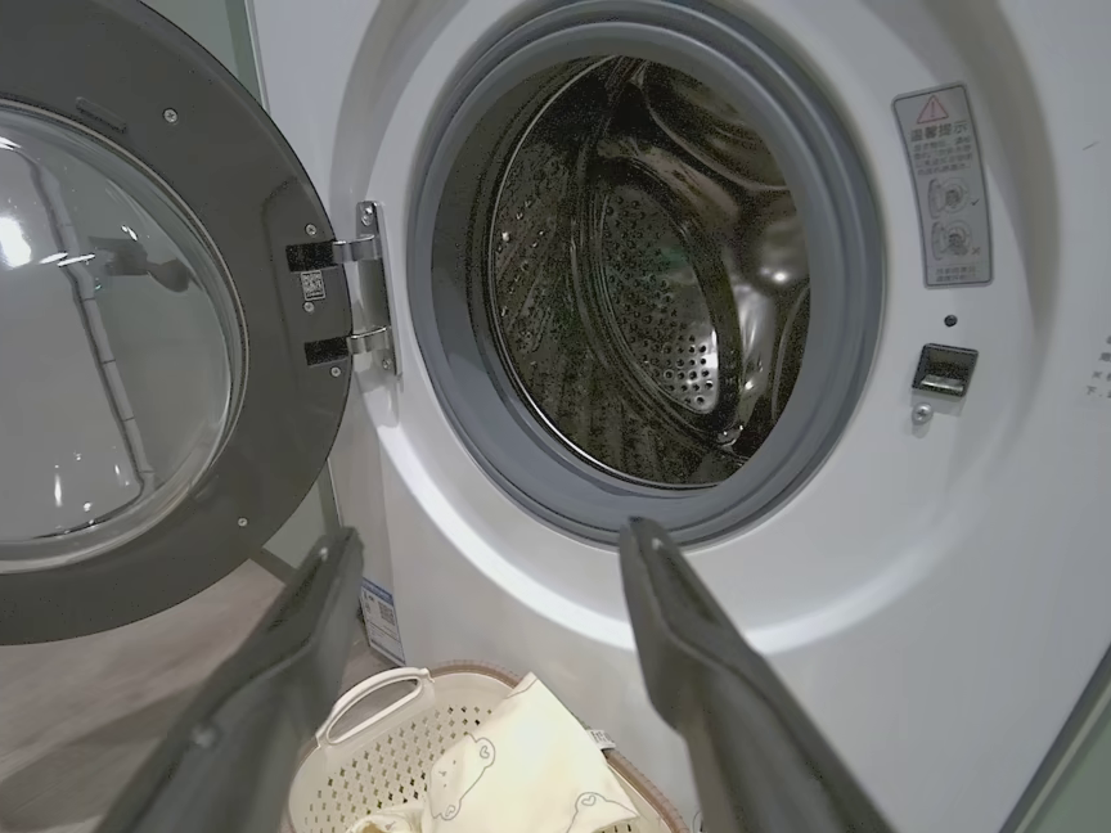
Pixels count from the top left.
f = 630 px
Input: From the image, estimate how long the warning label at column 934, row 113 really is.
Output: I'd say 81 millimeters.
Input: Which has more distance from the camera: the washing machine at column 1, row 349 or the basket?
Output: The farther one is the basket.
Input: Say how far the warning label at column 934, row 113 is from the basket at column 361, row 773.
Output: Somewhere around 593 millimeters.
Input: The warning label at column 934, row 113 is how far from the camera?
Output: That's 250 millimeters.
